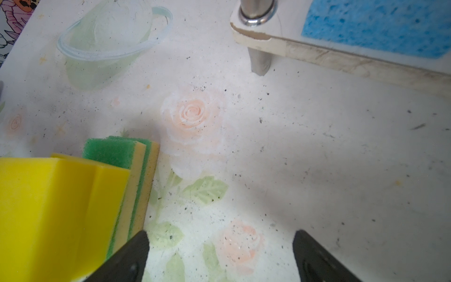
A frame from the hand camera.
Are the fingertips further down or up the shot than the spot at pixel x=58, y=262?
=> up
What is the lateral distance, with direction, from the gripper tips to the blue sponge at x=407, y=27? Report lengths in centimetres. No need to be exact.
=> right: 10 centimetres
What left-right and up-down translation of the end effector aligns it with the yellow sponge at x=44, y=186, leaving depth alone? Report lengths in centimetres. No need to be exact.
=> left: 12 centimetres, up: 2 centimetres
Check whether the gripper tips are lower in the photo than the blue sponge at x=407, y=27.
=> yep
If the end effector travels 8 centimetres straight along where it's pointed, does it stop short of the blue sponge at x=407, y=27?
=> nope
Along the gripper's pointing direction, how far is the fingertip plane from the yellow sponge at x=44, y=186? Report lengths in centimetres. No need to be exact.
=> 2 centimetres
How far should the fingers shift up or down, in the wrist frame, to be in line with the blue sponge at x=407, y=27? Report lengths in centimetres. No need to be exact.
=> up: 10 centimetres
